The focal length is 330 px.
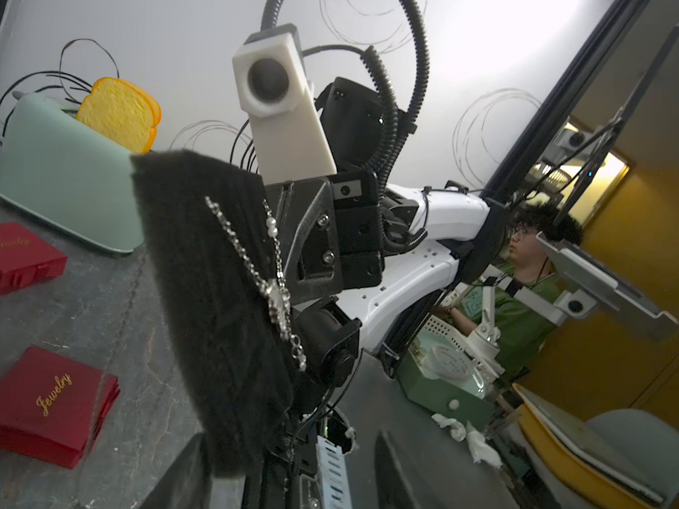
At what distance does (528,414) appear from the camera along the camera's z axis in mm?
1003

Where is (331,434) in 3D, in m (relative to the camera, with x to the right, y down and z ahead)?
(-0.016, 0.241, 0.487)

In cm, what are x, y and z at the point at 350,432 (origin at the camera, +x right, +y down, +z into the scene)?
(1.2, 24.7, 51.2)

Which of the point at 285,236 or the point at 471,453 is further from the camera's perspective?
the point at 471,453

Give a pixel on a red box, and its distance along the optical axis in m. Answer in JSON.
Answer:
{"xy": [40, 405], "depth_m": 0.246}

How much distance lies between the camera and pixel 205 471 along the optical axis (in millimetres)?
70

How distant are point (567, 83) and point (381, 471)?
2.712 feet

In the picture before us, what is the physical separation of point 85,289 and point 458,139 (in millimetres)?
707

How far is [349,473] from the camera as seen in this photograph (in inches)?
17.25

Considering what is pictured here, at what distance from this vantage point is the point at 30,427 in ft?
0.754

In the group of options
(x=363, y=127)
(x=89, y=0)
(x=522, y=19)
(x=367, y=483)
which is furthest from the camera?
(x=522, y=19)

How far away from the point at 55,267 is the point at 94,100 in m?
0.247

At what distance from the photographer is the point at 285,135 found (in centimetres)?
19.4

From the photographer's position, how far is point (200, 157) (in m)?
0.084

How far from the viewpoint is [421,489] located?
6.8cm

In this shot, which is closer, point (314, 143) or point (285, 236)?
point (285, 236)

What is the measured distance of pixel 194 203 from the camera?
80 mm

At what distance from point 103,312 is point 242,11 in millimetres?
547
